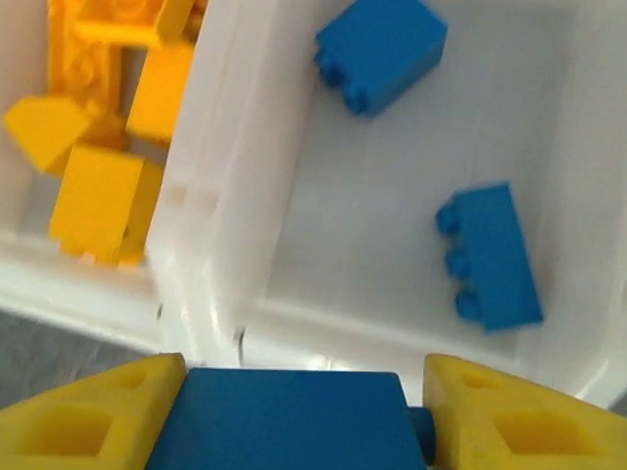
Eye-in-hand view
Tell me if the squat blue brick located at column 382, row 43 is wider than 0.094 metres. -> nope
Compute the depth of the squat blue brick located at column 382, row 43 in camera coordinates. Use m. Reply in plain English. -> Roughly 0.192 metres.
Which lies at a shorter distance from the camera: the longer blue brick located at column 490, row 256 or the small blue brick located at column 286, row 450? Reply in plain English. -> That's the small blue brick.
